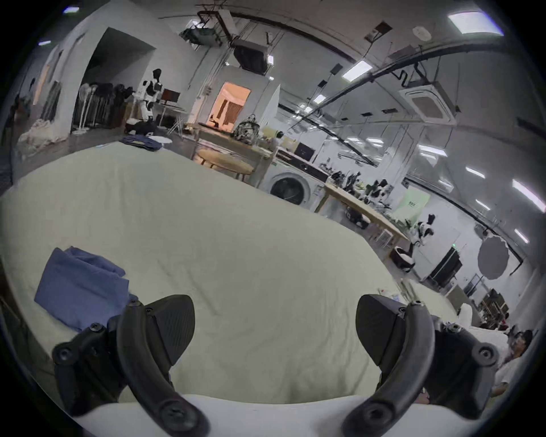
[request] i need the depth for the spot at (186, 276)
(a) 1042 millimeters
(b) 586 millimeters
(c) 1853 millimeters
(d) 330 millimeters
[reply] d
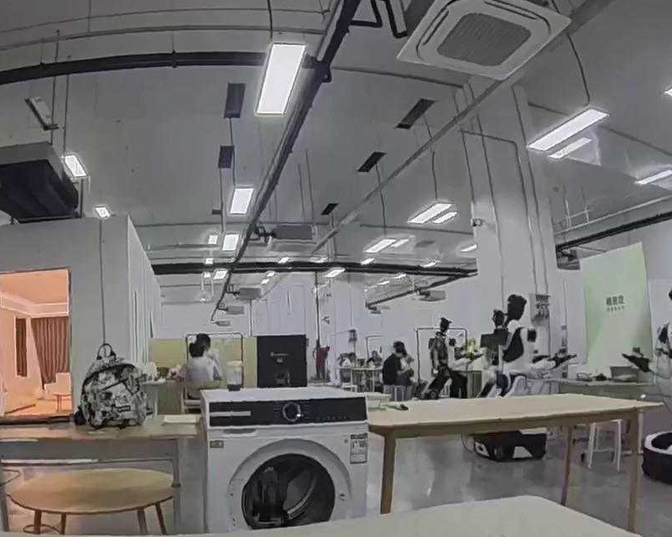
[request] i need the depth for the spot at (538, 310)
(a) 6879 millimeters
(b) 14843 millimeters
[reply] a
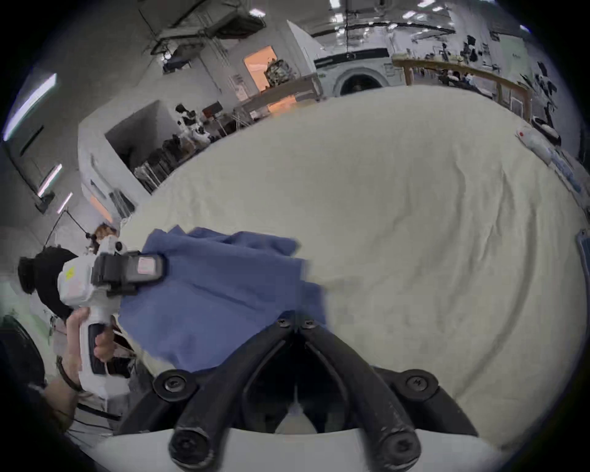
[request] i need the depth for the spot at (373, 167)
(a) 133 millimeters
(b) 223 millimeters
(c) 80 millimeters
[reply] b
